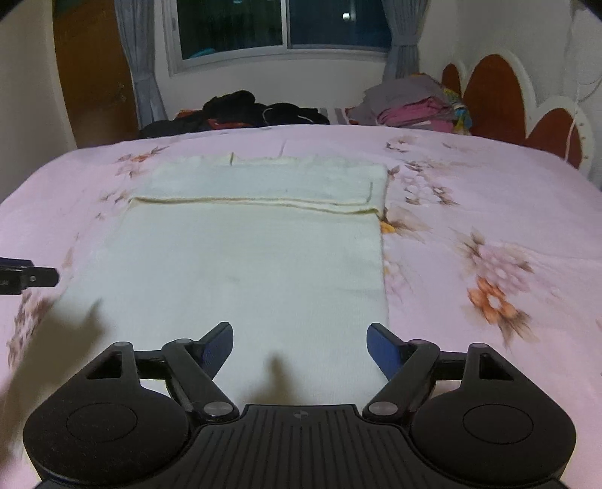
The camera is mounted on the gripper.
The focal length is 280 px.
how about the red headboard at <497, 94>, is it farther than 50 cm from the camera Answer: yes
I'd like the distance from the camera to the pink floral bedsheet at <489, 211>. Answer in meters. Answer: 0.363 m
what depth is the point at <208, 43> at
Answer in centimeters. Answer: 152.5 cm
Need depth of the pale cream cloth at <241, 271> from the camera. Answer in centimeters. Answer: 28.5 cm
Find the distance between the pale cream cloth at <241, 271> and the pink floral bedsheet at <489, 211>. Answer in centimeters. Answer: 37.4 cm
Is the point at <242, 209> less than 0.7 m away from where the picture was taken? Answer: yes
